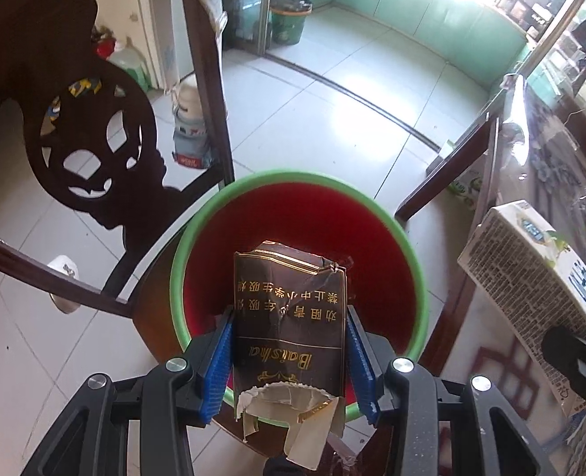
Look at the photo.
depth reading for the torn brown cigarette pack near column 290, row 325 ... 0.10 metres
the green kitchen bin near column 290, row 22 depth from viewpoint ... 1.30 metres
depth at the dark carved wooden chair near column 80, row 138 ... 0.22 metres
